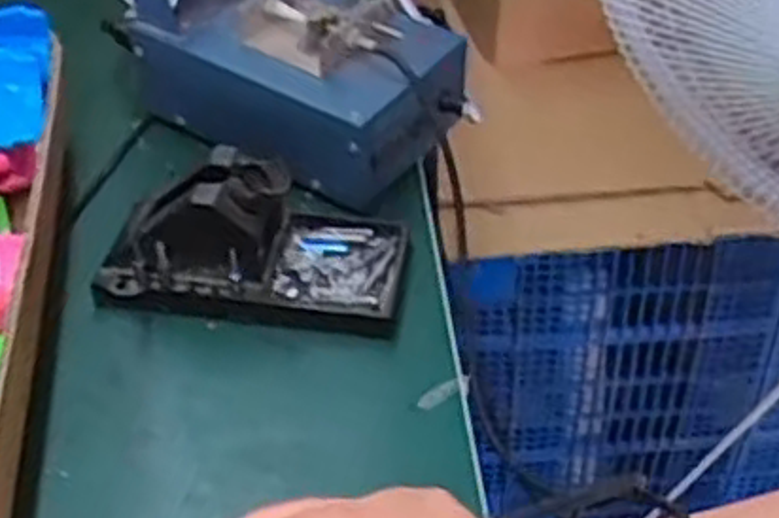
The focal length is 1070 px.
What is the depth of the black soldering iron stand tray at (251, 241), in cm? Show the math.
Edge pixels: (119, 231), (407, 265)
True size ≈ 15.3 cm
Size in pixels = √((407 − 119)² + (265 − 231)²) = 290 px
Depth = focal length × true size ÷ size in pixels = 1070 × 15.3 ÷ 290 = 56.5 cm
